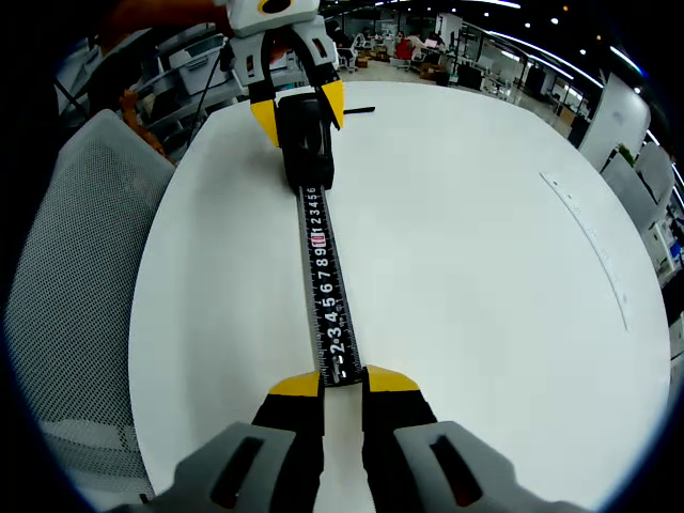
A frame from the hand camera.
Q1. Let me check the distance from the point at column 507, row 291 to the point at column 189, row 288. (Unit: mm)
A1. About 264 millimetres

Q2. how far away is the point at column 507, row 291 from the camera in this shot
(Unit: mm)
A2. About 152 millimetres

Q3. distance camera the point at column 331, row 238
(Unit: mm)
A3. About 168 millimetres

